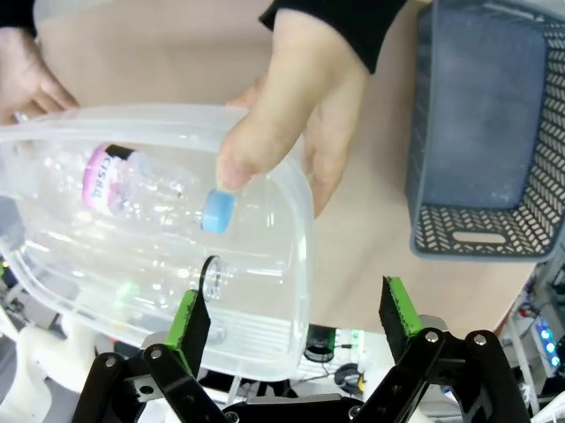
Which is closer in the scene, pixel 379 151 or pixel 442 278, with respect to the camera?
pixel 379 151

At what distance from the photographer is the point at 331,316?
61.1 centimetres

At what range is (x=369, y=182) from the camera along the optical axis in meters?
0.449

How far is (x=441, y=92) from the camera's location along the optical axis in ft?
1.190

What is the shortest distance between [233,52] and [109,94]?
0.741 ft

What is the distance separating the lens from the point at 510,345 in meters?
1.738

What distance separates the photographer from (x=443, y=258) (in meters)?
0.356

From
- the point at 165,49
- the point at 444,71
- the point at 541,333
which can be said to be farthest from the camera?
the point at 541,333

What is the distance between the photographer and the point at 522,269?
47.3 centimetres

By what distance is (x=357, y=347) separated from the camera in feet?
2.532

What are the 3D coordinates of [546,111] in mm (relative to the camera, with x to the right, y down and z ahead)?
(377, -153, 327)

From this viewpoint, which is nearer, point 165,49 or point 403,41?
point 403,41

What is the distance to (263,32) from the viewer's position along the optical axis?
36.4 cm

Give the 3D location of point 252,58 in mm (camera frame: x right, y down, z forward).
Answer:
(-41, -210, 385)

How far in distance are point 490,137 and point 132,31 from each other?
1.779 ft

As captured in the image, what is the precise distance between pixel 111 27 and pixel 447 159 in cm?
53.9

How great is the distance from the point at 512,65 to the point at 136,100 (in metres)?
0.554

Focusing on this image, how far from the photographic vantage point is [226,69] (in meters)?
0.398

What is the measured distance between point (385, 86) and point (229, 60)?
20.8 cm

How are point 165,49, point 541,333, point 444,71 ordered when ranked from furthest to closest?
point 541,333 → point 165,49 → point 444,71

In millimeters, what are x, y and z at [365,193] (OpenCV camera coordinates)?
(122, -36, 459)

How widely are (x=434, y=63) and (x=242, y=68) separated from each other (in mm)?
251

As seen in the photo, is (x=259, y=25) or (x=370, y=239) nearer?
(x=259, y=25)
